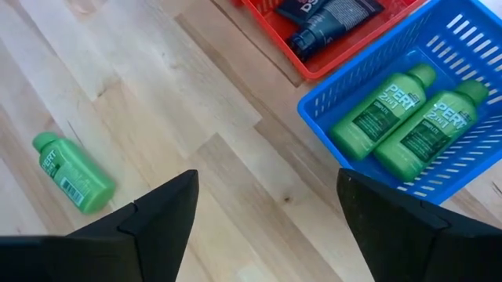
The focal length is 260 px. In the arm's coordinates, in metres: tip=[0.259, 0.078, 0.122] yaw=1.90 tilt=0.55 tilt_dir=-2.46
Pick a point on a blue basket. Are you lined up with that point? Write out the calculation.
Blue basket: at (439, 47)
Going straight down, the gripper lands at: (291, 183)
Offset right in the picture ≈ 0.134 m
Offset up in the picture ≈ 0.120 m
Picture right, in the arm's axes = (cos(yaw), sin(yaw)) = (cos(1.90), sin(1.90)) = (-0.323, 0.946)
Picture up, in the arm's axes = (-sin(yaw), cos(yaw)) = (-0.946, -0.323)
Move = offset right * picture right + offset up * picture up = 0.134 * (-0.323, 0.946) + 0.120 * (-0.946, -0.323) = (-0.157, 0.088) m
Target = tip + move = (0.259, 0.078) + (-0.157, 0.088) = (0.102, 0.166) m
Length of the move = sqrt((-0.157)^2 + 0.088^2) = 0.180 m
Lined up (within 0.02 m)? 0.180 >= 0.02, so no
